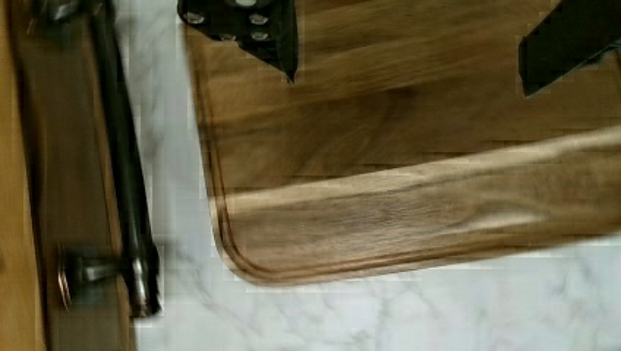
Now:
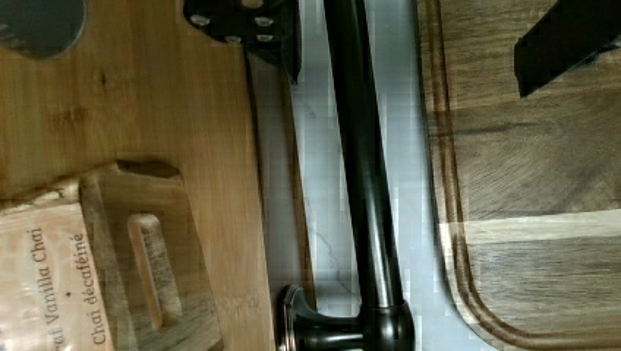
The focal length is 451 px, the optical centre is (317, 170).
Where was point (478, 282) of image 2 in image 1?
[236, 239]
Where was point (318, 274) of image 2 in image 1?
hidden
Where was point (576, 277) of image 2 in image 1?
[300, 228]
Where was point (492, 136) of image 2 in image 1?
[242, 138]
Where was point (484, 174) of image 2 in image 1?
[237, 164]
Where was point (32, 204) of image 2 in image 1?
out of view
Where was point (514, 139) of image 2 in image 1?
[256, 139]
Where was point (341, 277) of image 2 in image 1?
hidden
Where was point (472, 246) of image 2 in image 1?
[232, 214]
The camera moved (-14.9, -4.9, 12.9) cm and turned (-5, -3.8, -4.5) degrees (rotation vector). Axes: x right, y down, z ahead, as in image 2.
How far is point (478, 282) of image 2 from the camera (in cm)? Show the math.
In image 1: (236, 239)
Lens distortion: small
Without the rotation = (236, 239) rotated by (5, 3.8, 4.5) degrees = (264, 193)
Parallax in x = 264 - 478 = -214 px
Pixels from centre = 264 - 317 = -53 px
Depth = (focal length * move right - pixels from centre * move ahead) / parallax = (451 * (-14.9) - (-53) * 12.9) / (-214) = (-6719.9 - (-683.7)) / (-214) = -6036.2 / (-214) = 28.2 cm
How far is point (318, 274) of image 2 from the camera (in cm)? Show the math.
In image 1: hidden, so can't triangulate
Depth by eye: about 30.8 cm
